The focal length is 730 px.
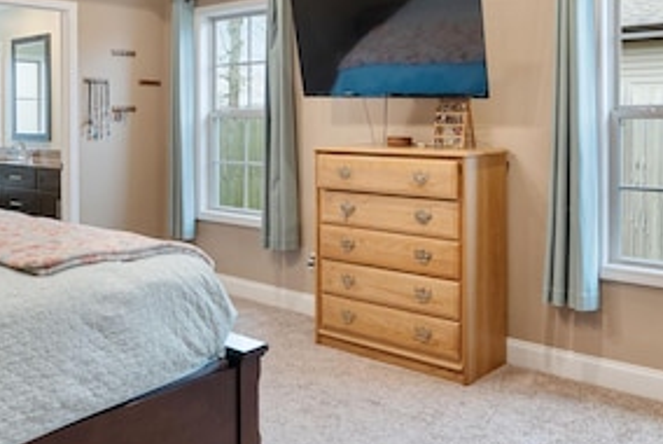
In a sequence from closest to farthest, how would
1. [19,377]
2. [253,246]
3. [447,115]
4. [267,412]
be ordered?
[19,377] → [267,412] → [447,115] → [253,246]

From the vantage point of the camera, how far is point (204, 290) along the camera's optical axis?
2.32 meters

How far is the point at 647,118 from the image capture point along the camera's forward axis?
3463 millimetres

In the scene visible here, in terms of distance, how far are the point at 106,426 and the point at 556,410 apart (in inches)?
80.1

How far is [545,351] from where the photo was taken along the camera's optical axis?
3802 millimetres

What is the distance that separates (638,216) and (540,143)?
0.53m

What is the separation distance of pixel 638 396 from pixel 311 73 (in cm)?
222

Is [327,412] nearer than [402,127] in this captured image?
Yes

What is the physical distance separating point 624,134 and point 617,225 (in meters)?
0.42

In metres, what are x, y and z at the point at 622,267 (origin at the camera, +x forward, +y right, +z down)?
(3.58, 1.29, 0.18)

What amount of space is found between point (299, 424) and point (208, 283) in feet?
3.16

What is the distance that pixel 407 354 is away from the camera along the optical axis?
3739 mm

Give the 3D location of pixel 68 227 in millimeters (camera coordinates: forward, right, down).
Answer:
(2678, -989, 22)

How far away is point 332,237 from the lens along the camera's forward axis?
3.95m

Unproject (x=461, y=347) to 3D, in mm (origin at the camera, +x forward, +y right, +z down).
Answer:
(3563, 570, 549)

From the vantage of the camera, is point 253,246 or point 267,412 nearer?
point 267,412

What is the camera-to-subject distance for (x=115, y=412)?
205 centimetres

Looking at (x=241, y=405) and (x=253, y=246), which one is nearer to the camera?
(x=241, y=405)

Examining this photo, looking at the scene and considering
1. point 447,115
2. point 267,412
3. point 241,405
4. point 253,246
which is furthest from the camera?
point 253,246

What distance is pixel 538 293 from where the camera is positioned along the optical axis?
3789mm

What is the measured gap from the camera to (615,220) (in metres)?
3.63

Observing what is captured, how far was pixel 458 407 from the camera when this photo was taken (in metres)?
3.31

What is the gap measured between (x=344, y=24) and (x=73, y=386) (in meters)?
2.60
